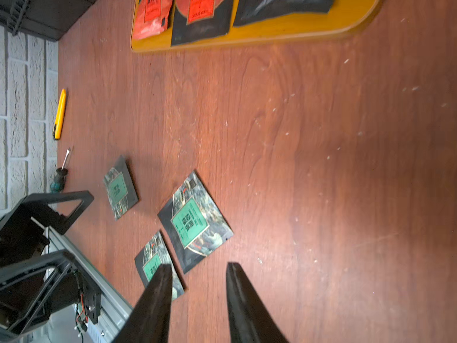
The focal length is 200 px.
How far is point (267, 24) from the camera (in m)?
0.161
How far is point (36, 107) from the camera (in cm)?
63.9
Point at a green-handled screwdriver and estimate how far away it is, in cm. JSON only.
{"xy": [58, 185], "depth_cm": 55.5}
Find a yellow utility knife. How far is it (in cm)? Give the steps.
Pixel: (60, 116)
Endpoints: (55, 139), (65, 89)
Apparent size = sqrt((65 - 55)^2 + (139 - 89)^2) = 51 px
True size: about 14.1 cm
Depth = focal length * true size / apparent size = 200 * 14.1 / 51 = 55.3 cm
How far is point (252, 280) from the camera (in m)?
0.187
